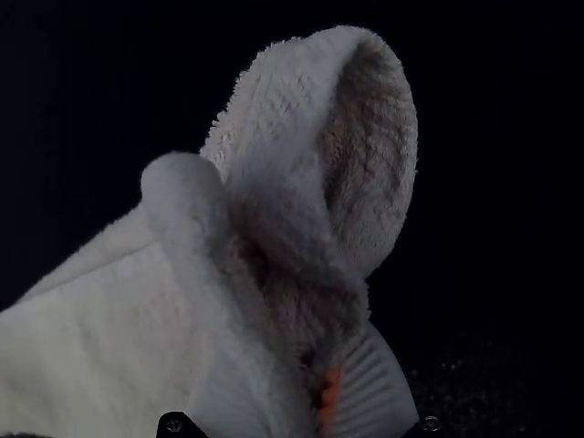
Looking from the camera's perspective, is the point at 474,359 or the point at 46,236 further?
the point at 46,236

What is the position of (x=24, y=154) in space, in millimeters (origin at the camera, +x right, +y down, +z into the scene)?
(-176, -47, 275)

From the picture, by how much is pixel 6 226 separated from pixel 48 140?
8.7 centimetres

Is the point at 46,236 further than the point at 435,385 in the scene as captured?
Yes

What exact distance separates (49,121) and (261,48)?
0.154 meters

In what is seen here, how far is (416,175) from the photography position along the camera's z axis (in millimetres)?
145

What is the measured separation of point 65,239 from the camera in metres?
0.251

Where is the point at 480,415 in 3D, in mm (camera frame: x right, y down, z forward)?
(57, 59, 139)

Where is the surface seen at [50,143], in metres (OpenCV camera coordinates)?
(-0.143, -0.049, 0.254)

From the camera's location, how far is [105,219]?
0.228 meters

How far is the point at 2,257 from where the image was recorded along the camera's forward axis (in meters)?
0.305

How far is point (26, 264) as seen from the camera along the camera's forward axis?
0.281m

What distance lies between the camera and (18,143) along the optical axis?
279 mm

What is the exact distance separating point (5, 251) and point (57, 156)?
107 mm

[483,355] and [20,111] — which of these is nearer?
[483,355]

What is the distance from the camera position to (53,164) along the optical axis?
0.252 m

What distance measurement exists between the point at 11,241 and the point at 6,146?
67mm

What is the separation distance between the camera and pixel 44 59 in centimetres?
25.9

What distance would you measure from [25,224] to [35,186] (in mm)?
30

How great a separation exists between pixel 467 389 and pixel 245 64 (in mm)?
136

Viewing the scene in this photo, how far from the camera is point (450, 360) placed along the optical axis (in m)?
0.144
